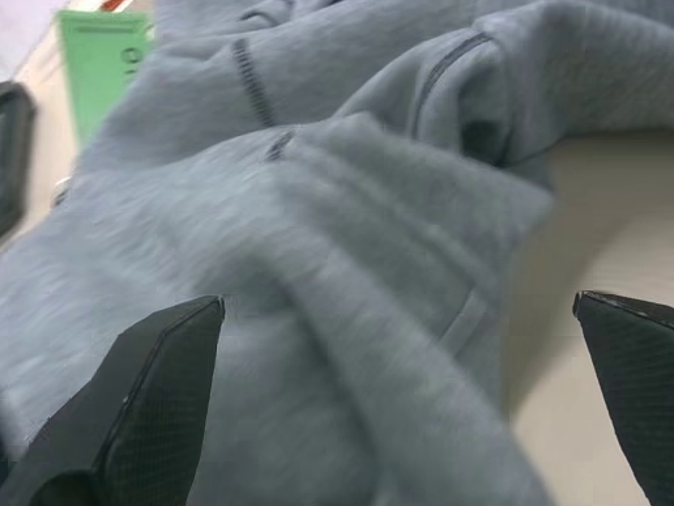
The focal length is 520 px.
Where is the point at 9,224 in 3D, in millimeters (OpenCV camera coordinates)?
(-255, -22, 400)

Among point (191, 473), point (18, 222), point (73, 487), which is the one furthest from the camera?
point (18, 222)

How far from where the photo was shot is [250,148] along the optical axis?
0.495 ft

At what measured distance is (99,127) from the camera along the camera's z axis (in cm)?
20.2

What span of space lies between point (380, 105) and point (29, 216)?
0.34 metres

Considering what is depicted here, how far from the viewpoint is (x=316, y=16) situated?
18.3 centimetres

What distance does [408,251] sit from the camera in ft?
0.46

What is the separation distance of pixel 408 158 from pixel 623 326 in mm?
70

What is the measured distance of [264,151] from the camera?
145 mm

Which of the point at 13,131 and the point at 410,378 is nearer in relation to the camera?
the point at 410,378

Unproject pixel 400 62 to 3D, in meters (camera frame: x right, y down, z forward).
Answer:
(0.019, -0.056, 0.154)

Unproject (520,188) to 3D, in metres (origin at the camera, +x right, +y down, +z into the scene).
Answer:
(0.052, -0.018, 0.146)

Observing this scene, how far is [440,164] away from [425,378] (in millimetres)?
59

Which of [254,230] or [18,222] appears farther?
[18,222]

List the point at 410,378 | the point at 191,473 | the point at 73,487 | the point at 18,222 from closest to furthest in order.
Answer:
the point at 73,487 → the point at 191,473 → the point at 410,378 → the point at 18,222

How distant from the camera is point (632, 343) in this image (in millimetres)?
83

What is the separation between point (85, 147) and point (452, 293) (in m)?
0.15

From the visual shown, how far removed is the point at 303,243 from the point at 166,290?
38mm

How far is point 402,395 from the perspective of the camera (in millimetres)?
116

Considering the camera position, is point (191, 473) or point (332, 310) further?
point (332, 310)

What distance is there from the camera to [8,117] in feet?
1.58

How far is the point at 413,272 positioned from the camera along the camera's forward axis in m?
0.14

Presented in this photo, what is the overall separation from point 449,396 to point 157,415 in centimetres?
7.0
